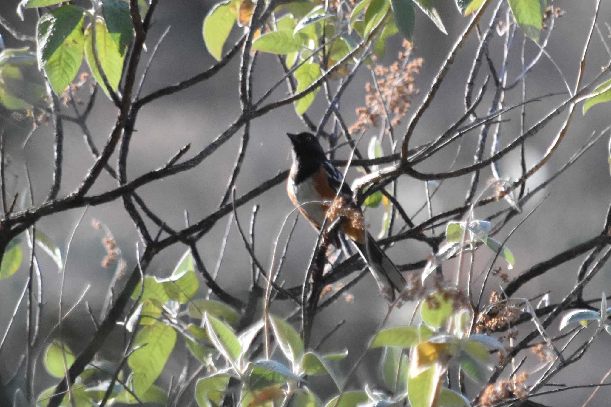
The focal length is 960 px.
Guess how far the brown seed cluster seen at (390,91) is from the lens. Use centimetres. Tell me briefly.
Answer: Roughly 98.4 centimeters from the viewpoint.
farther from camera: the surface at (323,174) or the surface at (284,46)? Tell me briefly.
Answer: The surface at (323,174), I'd say.
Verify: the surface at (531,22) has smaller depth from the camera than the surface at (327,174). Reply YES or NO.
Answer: YES
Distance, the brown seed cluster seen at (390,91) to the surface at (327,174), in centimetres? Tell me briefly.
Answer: 31.2 centimeters or so.
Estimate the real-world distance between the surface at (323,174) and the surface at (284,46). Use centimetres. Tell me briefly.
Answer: roughly 45.9 centimeters
